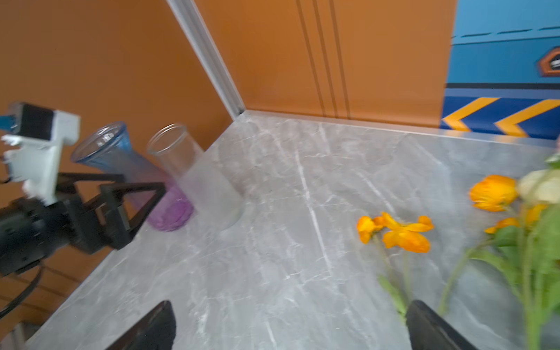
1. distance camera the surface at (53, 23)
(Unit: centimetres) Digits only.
48.1
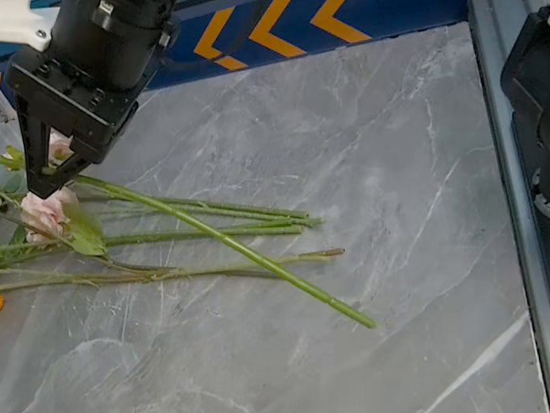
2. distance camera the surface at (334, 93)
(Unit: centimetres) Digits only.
64.1
